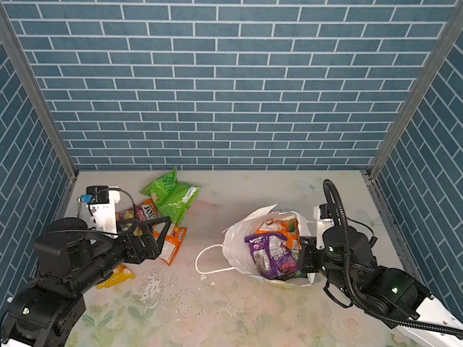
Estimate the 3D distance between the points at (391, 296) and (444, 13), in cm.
81.9
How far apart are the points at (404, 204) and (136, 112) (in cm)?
97.9
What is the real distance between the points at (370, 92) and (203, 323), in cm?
88.6
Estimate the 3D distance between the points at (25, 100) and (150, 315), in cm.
76.4
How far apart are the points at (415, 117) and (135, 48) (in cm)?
91.6
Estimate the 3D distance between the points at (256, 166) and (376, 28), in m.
0.593
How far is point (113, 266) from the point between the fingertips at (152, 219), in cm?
13.4
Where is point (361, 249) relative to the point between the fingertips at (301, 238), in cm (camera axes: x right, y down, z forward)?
3.1, -1.2, -23.4
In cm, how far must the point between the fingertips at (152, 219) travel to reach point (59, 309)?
25.2
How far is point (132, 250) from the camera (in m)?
0.538
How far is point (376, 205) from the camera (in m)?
1.182
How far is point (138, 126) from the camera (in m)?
1.128
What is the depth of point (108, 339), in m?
0.843
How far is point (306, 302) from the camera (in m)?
0.910
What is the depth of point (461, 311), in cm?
84.5
